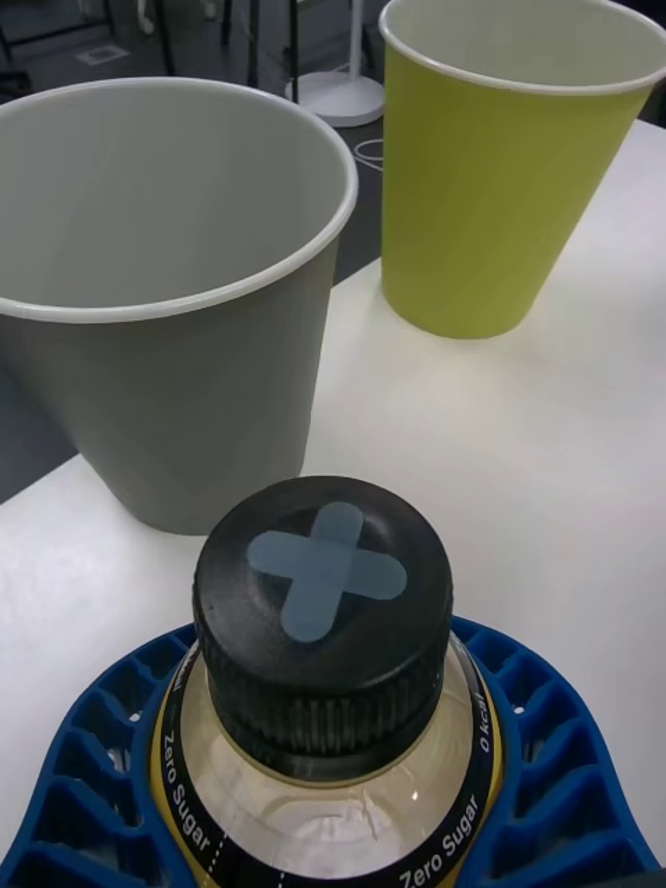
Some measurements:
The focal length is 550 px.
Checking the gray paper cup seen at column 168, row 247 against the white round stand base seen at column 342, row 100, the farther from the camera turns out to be the white round stand base.
